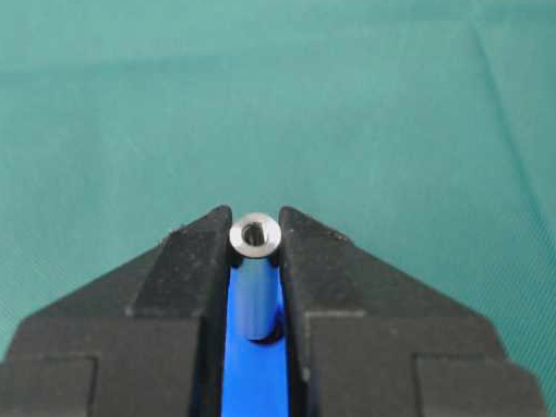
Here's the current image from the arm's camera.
- Say the depth of the spot at (506, 75). Answer in centimetres.
- approx. 29.5cm
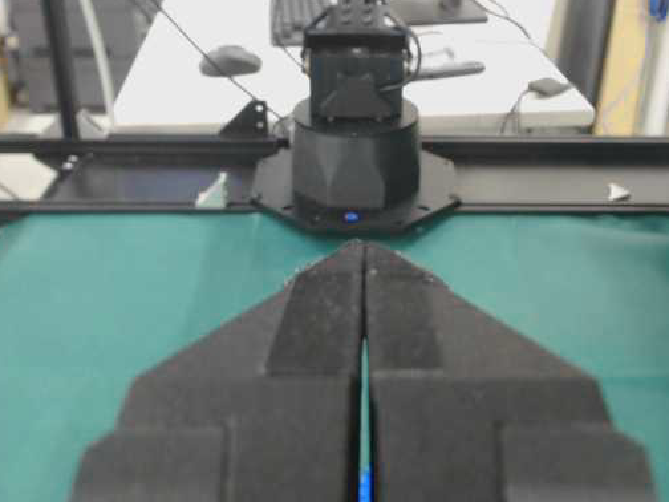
- Say the depth of the spot at (491, 41). Answer in centimetres.
- approx. 131.1cm
